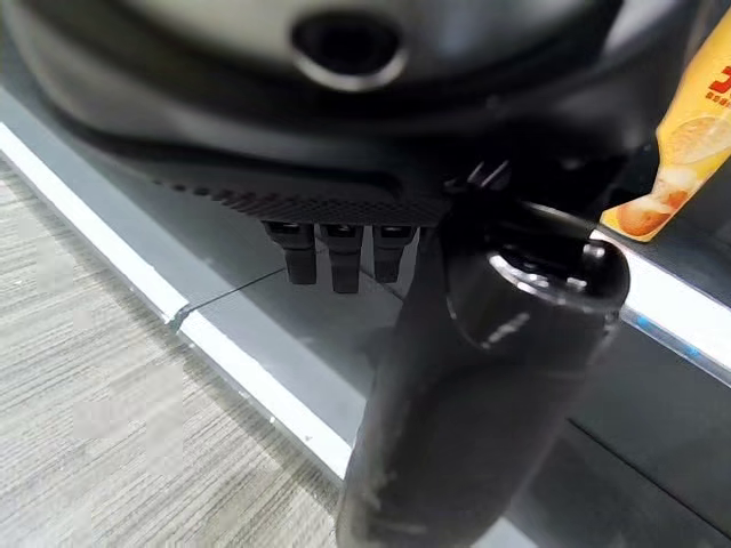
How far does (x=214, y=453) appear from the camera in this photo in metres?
0.536

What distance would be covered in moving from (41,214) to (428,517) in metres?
1.044

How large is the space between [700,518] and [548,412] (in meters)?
0.702

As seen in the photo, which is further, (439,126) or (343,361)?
(343,361)

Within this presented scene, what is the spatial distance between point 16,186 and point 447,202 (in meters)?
1.146

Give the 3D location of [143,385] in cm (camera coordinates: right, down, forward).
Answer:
(-39.0, 15.6, 57.8)

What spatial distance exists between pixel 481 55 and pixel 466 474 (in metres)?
0.070

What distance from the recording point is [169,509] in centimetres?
47.8

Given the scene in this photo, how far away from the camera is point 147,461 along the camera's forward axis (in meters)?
0.508

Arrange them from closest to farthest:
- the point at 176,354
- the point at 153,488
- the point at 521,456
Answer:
the point at 521,456, the point at 153,488, the point at 176,354

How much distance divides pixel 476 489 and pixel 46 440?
2.198 ft

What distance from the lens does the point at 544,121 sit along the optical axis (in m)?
0.051

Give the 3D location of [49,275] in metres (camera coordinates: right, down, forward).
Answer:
(-0.634, -0.028, 0.671)

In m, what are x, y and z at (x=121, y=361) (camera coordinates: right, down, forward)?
(-0.438, 0.121, 0.595)

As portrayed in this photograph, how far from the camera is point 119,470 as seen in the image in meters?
0.492

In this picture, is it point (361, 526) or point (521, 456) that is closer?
point (521, 456)

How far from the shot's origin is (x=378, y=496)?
0.079 m

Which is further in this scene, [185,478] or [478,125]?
[185,478]

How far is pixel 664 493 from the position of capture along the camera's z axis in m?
0.521

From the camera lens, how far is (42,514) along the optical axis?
1.434 ft

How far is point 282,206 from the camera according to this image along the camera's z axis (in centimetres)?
7.4

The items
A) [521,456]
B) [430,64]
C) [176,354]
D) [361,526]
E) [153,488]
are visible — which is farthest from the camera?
[176,354]

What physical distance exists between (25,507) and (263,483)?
29.0cm
